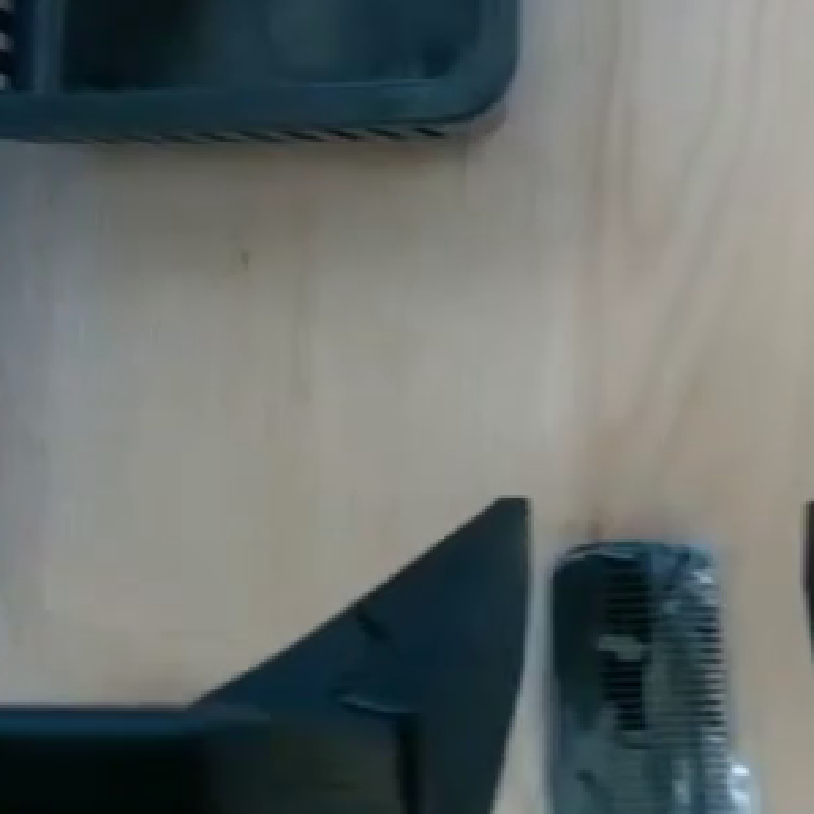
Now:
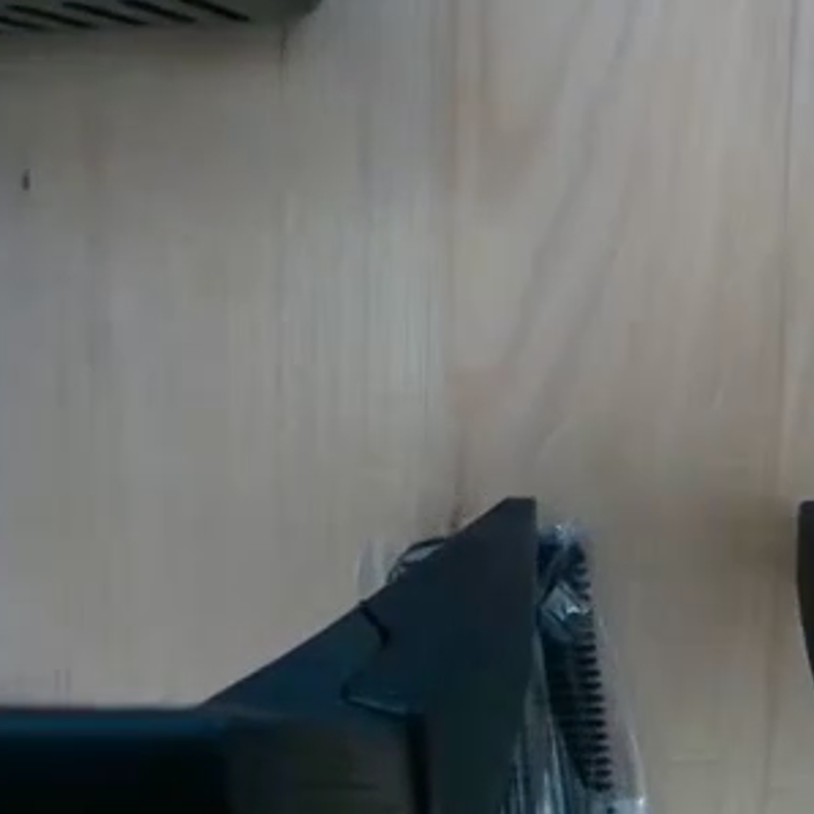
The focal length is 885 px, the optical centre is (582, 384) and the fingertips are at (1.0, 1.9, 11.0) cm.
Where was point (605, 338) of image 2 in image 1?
[720, 388]
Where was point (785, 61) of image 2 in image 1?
out of view
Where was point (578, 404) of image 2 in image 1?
[697, 439]
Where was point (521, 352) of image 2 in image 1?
[651, 399]
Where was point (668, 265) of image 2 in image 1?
[769, 334]
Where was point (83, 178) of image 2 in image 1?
[292, 255]
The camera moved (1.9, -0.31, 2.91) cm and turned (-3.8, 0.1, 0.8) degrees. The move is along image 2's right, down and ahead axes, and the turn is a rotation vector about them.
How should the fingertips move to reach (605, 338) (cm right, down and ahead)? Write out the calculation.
Same point in image 1: (720, 388)
Lens distortion: small
Corrected for the turn = (720, 388) rotated by (3.8, -0.1, -0.8) degrees = (718, 327)
Parallax in x = 718 - 605 = 113 px
Pixels from centre = 718 - 582 = 136 px
Depth = (focal length × move right - pixels from centre × move ahead) / parallax = (885 × 1.9 - 136 × 2.91) / 113 = (1681.5 - 395.76) / 113 = 1285.74 / 113 = 11.4 cm
Right of the camera = (x - centre x) × depth / focal length = (605 - 582) × 11.4 / 885 = 0.3 cm
Down from the camera = (y - centre y) × depth / focal length = (338 - 384) × 11.4 / 885 = -0.6 cm
From the fingertips = (right, down, depth) - fingertips = (0.3, -0.6, 11.4) - (1.0, 1.9, 11.0) = (-0.7, -2.5, 0.4) cm
Would the fingertips close on that exact spot? no
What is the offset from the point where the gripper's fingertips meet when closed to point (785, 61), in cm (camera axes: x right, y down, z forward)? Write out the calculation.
Same point in image 1: out of view, so can't triangulate
Estimated depth ≈ 11.0 cm
Right of the camera = (x - centre x) × depth / focal length = (785 - 582) × 11.0 / 885 = 2.5 cm
Down from the camera = (y - centre y) × depth / focal length = (61 - 384) × 11.0 / 885 = -4.0 cm
From the fingertips = (right, down, depth) - fingertips = (2.5, -4.0, 11.0) - (1.0, 1.9, 11.0) = (1.5, -5.9, 0.0) cm
Would the fingertips close on that exact spot? no
